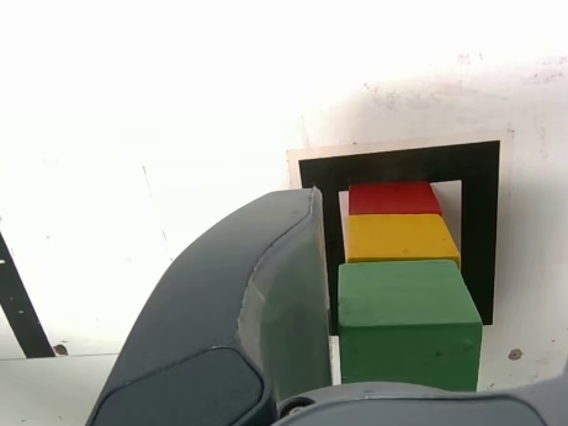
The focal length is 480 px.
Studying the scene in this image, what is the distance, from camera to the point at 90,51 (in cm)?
23.2

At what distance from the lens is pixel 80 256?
0.903 feet

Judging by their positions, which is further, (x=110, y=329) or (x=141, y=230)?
(x=110, y=329)

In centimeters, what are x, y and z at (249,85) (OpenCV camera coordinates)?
(-1.6, -5.9, 22.9)

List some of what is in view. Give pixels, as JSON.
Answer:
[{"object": "green cube", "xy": [407, 324]}]

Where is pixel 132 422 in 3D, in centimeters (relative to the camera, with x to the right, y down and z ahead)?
(-2.0, 2.8, 6.5)

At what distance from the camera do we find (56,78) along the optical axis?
0.239 m

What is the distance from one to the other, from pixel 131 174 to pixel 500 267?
200 millimetres

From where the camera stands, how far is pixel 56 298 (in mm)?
288

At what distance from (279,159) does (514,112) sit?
11.3 cm

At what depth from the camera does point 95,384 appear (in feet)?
1.019

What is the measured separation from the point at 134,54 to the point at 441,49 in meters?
0.140

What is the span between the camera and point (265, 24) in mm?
218

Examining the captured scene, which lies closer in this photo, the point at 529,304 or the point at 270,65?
the point at 270,65

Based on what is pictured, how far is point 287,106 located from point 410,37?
0.207 feet

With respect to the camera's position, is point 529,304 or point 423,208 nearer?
point 423,208

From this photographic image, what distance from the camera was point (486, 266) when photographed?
24.9 centimetres

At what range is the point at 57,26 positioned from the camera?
23.0cm
